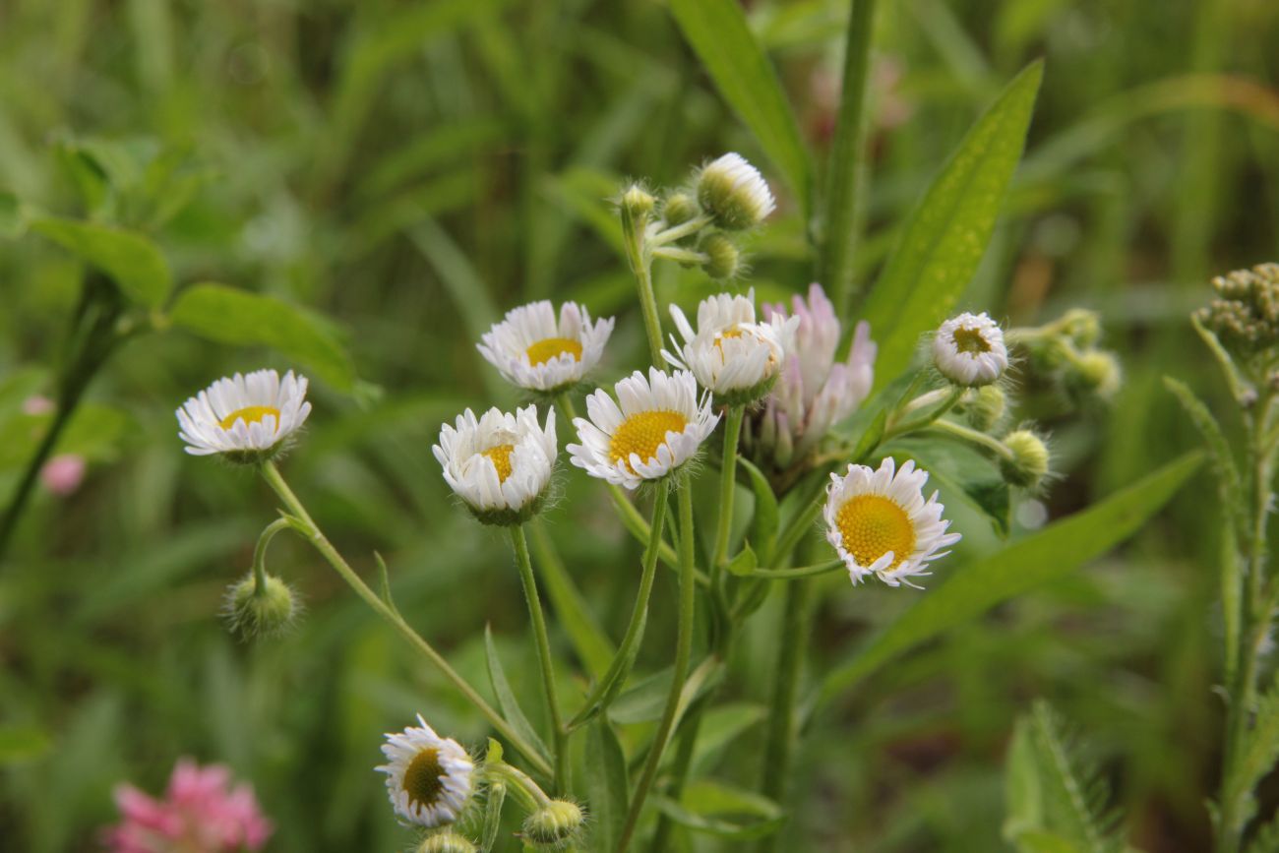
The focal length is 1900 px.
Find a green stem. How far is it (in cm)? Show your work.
Pixel: (396, 618)
Opposite edges: (261, 464), (548, 774)
Span in pixels = √((548 - 261)² + (774 - 464)²) = 422 px
True span ≈ 4.8 cm
Distance from the camera = focal length · true span / span in pixels = 1900 · 4.8 / 422 = 21.6 cm
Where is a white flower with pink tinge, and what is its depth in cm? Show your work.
Pixel: (814, 380)
Opposite edges: (784, 467), (834, 307)
Span in pixels = √((834 - 784)² + (467 - 307)²) = 168 px
True span ≈ 2.2 cm
Distance from the camera = focal length · true span / span in pixels = 1900 · 2.2 / 168 = 24.9 cm
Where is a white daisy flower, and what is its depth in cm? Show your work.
Pixel: (642, 427)
Opposite edges: (574, 460), (708, 396)
Span in pixels = √((708 - 574)² + (460 - 396)²) = 148 px
True span ≈ 1.7 cm
Distance from the camera = focal length · true span / span in pixels = 1900 · 1.7 / 148 = 21.8 cm
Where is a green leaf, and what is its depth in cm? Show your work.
Pixel: (1014, 572)
Opposite edges: (822, 683), (1198, 464)
Span in pixels = √((1198 - 822)² + (683 - 464)²) = 435 px
True span ≈ 6.2 cm
Distance from the camera = focal length · true span / span in pixels = 1900 · 6.2 / 435 = 27.1 cm
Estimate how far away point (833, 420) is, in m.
0.245
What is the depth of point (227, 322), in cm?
30.0
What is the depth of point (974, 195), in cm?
25.6
